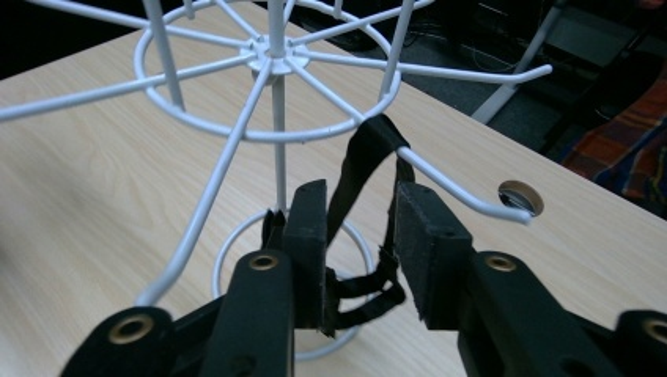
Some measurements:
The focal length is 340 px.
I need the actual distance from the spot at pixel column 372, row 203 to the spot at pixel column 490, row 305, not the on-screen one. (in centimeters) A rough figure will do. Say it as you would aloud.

Twenty-nine centimetres

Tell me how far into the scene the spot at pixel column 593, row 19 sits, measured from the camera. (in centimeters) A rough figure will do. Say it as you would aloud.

One hundred thirteen centimetres

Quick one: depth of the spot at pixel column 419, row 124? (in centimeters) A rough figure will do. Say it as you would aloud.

Forty-two centimetres

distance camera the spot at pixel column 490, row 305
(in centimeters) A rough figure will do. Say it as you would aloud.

Six centimetres

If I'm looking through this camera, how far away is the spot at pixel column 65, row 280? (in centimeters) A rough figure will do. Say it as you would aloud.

Twenty-seven centimetres

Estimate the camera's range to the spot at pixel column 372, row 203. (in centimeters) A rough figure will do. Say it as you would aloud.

Thirty-five centimetres

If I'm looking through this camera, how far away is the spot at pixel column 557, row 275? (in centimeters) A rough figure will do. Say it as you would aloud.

Thirty-two centimetres

